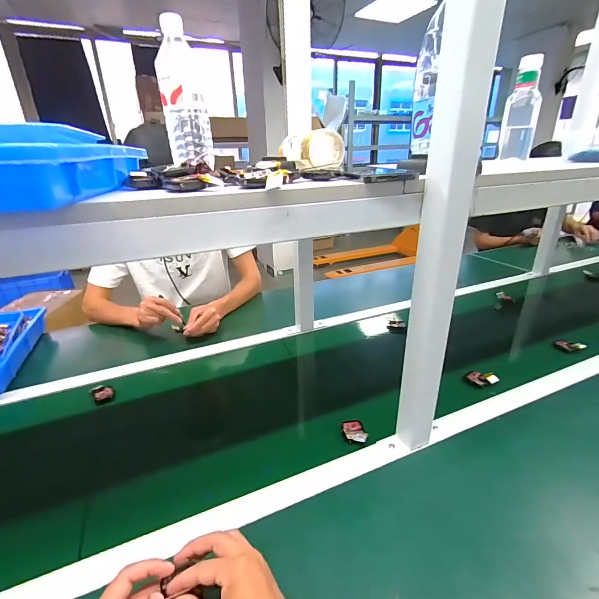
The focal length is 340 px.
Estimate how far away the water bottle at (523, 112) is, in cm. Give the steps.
Edges: (534, 54), (511, 157)
Physical size ≈ 23.1 cm
Apparent size = √((534 − 511)² + (157 − 54)²) = 106 px
Depth = focal length × physical size / apparent size = 340 × 23.1 / 106 = 74.1 cm
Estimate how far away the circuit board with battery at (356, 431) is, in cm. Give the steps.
Edges: (342, 434), (368, 434)
Physical size ≈ 4.5 cm
Apparent size = 368 − 342 = 26 px
Depth = focal length × physical size / apparent size = 340 × 4.5 / 26 = 58.8 cm
